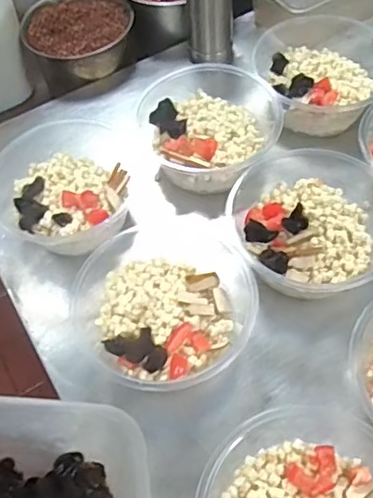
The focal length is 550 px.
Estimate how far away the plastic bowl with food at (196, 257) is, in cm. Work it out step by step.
Opposite edges: (70, 302), (259, 302)
True span ≈ 18.3 cm
Span in pixels = 259 − 70 = 189 px
Distance = focal length × true span / span in pixels = 550 × 18.3 / 189 = 53.3 cm
